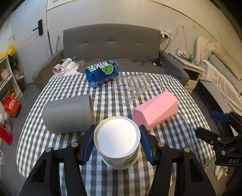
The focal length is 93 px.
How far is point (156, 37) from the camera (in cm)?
80.3
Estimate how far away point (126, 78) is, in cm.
32.8
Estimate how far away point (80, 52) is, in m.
0.878
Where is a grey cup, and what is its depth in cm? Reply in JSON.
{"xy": [68, 114], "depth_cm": 13.7}
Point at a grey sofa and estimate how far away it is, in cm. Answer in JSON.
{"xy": [112, 45], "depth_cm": 86.4}
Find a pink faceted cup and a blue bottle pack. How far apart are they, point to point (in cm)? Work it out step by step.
Pink faceted cup: at (155, 111), depth ≈ 16.3 cm
Blue bottle pack: at (102, 72), depth ≈ 25.5 cm
Difference across the image ≈ 15.4 cm
Depth difference = 25.5 − 16.3 = 9.2 cm
Straight-line distance = √(difference across the image² + depth difference²) = √(15.4² + 9.2²) = 17.9 cm
